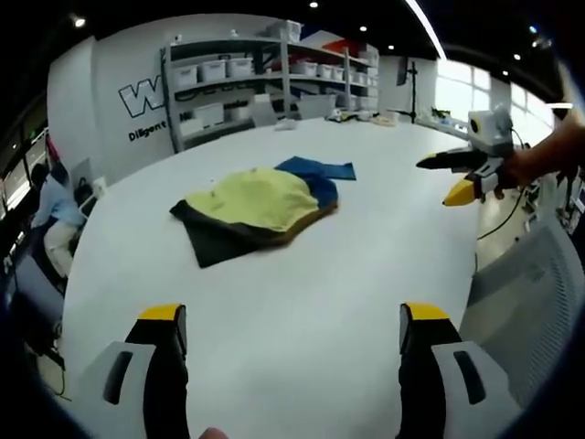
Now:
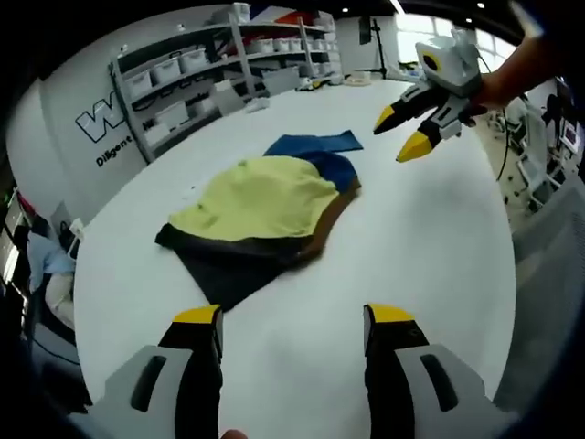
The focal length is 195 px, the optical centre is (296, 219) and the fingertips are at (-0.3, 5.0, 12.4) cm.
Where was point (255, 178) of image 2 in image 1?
[259, 183]
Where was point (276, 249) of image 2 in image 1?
[256, 233]
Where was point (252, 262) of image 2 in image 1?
[236, 238]
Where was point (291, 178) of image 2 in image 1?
[284, 188]
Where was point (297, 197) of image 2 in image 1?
[284, 203]
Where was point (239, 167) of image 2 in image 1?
[250, 172]
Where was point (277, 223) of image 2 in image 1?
[264, 217]
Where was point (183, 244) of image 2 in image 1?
[190, 217]
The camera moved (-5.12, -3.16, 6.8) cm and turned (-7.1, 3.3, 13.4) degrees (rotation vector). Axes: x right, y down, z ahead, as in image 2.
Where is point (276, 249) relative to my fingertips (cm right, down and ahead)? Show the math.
In image 1: (256, 233)
Lens distortion: small
With the camera's turn undone = (256, 233) rotated by (7.1, -3.3, -13.4) degrees = (246, 219)
Parallax in x = 246 - 276 = -30 px
Pixels from centre = 246 - 296 = -50 px
Depth = (focal length * move right - pixels from centre * move ahead) / parallax = (195 * (-5.12) - (-50) * 6.8) / (-30) = (-998.4 - (-340)) / (-30) = -658.4 / (-30) = 21.9 cm
Right of the camera = (x - centre x) * depth / focal length = (276 - 296) * 21.9 / 195 = -2.2 cm
Down from the camera = (y - centre y) * depth / focal length = (249 - 219) * 21.9 / 195 = 3.4 cm
Offset = (right, down, depth) - fingertips = (-2.2, 3.4, 21.9) - (-0.3, 5.0, 12.4) = (-1.9, -1.6, 9.5) cm
Would the fingertips close on that exact spot? no
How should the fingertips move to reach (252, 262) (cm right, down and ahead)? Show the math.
In image 1: (236, 238)
Lens distortion: small
With the camera's turn undone = (236, 238) rotated by (7.1, -3.3, -13.4) degrees = (227, 229)
Parallax in y = 229 - 262 = -33 px
Pixels from centre = 229 - 219 = 10 px
Depth = (focal length * move down - pixels from centre * move ahead) / parallax = (195 * (-3.16) - 10 * 6.8) / (-33) = (-616.2 - 68) / (-33) = -684.2 / (-33) = 20.7 cm
Right of the camera: about -4.8 cm
Down from the camera: about 4.7 cm
Offset = (right, down, depth) - fingertips = (-4.8, 4.7, 20.7) - (-0.3, 5.0, 12.4) = (-4.5, -0.3, 8.3) cm
Would the fingertips close on that exact spot? no
